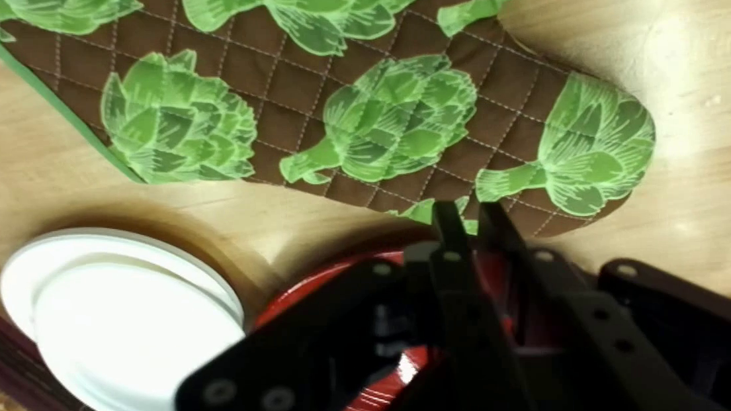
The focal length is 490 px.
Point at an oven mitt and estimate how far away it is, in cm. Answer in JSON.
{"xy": [313, 69], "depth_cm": 20.3}
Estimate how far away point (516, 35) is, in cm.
22.2
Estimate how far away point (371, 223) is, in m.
0.294
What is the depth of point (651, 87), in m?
0.237
